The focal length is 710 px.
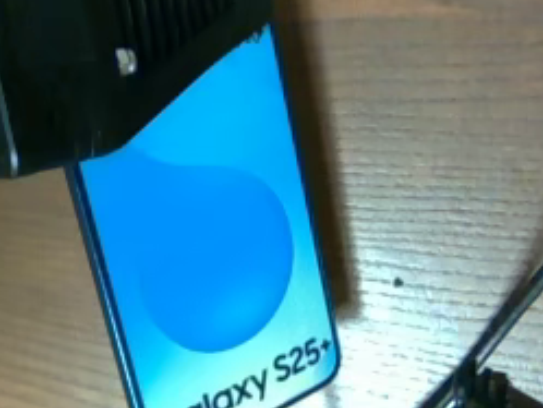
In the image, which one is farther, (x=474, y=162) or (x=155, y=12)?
(x=474, y=162)

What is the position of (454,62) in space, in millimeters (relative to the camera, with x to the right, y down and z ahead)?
(55, -44, 232)

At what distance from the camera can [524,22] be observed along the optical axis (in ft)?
0.74

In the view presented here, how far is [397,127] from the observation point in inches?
9.47

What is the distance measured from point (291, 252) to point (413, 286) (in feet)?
0.17

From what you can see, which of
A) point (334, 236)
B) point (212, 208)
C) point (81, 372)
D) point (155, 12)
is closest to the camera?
point (155, 12)

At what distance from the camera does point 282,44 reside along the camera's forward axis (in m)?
0.24

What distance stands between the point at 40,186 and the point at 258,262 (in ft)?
0.38

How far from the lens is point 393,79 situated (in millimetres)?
238

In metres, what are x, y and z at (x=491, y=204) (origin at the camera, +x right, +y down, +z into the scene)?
(0.067, 0.000, 0.239)

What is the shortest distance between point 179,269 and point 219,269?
0.01m

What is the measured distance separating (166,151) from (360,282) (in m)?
0.09

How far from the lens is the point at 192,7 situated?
0.600 ft

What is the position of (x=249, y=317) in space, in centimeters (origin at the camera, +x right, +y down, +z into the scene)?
(-0.7, 3.4, 21.6)

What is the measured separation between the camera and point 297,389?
8.95 inches

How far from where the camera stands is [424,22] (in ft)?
0.76

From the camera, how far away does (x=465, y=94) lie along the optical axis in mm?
233

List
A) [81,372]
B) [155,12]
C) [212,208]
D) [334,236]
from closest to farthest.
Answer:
[155,12], [212,208], [334,236], [81,372]

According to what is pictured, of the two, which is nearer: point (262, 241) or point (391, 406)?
point (262, 241)

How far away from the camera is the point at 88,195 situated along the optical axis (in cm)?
18.6

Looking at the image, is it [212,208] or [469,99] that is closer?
[212,208]

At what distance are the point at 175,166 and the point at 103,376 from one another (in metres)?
0.14
